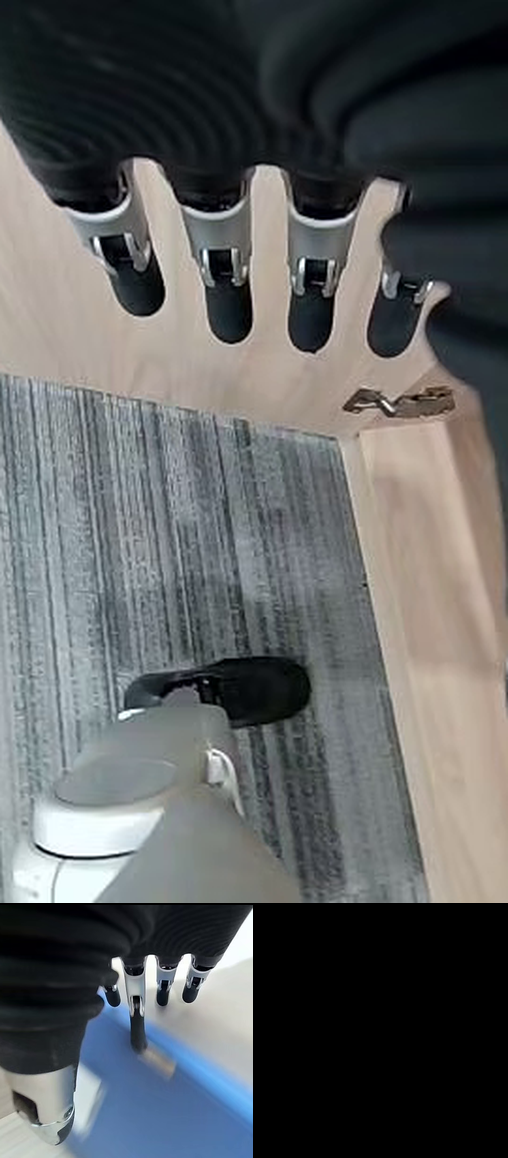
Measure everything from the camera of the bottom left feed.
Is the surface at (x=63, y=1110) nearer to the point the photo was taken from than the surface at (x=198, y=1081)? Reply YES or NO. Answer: YES.
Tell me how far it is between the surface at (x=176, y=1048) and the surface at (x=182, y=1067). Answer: About 0.8 inches.
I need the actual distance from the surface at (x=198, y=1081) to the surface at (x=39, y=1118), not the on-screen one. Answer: About 5.4 inches.
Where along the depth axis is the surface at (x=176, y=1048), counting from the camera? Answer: About 6.7 inches.
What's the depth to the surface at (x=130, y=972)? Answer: About 4.6 inches.
